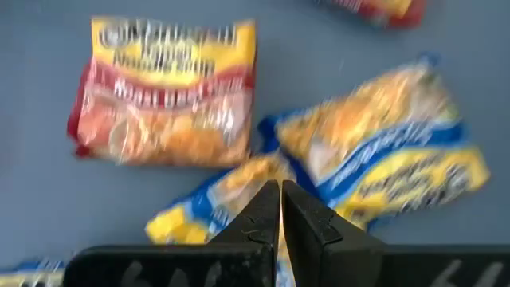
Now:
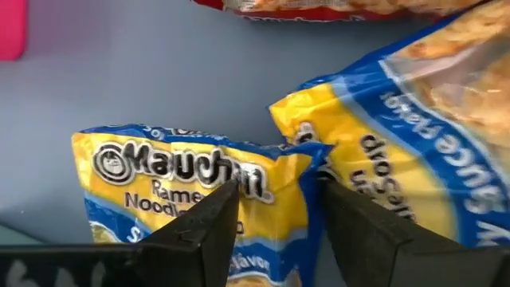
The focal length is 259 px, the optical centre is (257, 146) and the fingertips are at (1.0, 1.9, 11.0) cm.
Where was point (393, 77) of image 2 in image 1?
[216, 201]
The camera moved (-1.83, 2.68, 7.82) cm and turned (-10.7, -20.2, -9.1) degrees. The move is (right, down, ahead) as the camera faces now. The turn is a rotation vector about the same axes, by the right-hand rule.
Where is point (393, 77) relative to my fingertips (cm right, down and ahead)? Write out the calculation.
Match in image 1: (216, 201)
Lens distortion: small
Corrected for the turn = (216, 201) rotated by (10.7, 20.2, 9.1) degrees = (304, 152)
Shift in x = 304 - 393 = -89 px
Pixels from centre = 304 - 257 = 47 px
Depth = (focal length × move right - pixels from centre × move ahead) / shift = (259 × (-1.83) - 47 × 7.82) / (-89) = (-473.97 - 367.54) / (-89) = -841.51 / (-89) = 9.5 cm
Right of the camera = (x - centre x) × depth / focal length = (393 - 257) × 9.5 / 259 = 5.0 cm
Down from the camera = (y - centre y) × depth / focal length = (77 - 146) × 9.5 / 259 = -2.5 cm
Offset = (right, down, depth) - fingertips = (5.0, -2.5, 9.5) - (1.0, 1.9, 11.0) = (4.0, -4.4, -1.5) cm
Between the fingers? no
